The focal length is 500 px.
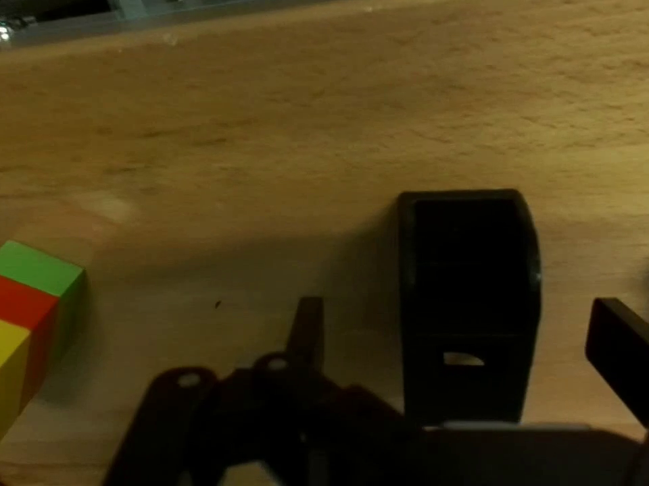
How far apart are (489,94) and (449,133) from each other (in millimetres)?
18

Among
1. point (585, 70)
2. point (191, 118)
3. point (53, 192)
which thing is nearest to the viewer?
point (585, 70)

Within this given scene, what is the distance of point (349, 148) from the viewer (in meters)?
0.174

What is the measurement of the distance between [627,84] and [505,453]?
0.410ft

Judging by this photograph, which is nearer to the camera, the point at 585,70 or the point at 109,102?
the point at 585,70

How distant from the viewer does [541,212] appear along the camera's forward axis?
17.9 cm

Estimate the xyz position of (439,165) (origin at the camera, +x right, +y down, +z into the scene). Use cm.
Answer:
(4.1, -2.8, 17.3)

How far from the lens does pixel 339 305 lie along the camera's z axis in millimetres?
217

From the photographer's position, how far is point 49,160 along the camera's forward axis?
0.631 ft

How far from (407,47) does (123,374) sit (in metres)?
0.210

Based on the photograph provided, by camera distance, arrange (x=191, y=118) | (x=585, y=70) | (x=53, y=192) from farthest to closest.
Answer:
(x=53, y=192)
(x=191, y=118)
(x=585, y=70)

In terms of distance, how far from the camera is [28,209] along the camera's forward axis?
20.8cm

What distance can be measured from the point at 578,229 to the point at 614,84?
54 millimetres

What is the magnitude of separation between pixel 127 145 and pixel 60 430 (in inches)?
7.92

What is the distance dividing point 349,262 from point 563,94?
99mm

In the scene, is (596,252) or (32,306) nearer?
(596,252)

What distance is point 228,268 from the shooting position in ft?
0.697

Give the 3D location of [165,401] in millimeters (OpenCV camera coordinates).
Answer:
(-32, 32, 102)

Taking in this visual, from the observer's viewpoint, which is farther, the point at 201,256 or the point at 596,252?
the point at 201,256

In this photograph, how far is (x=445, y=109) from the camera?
16.2cm

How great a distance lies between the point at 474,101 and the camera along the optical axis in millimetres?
159

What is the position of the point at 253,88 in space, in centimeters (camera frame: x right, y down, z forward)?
(-2.3, -5.1, 16.6)

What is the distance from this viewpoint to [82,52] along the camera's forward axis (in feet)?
0.553
